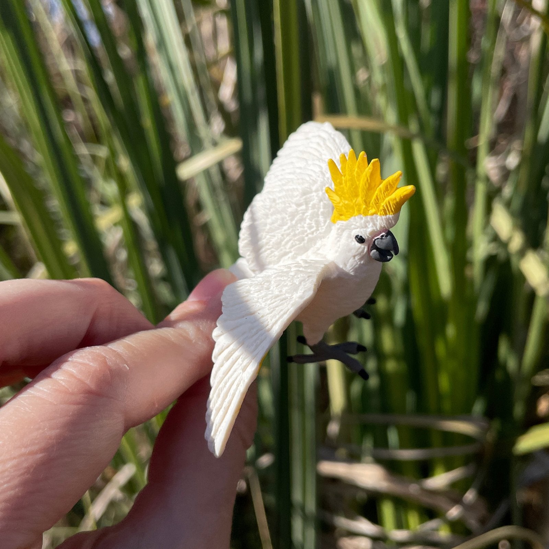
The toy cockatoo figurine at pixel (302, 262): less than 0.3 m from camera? yes
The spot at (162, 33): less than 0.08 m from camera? no
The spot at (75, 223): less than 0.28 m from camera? yes
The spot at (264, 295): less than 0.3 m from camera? yes
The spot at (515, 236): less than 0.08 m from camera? no
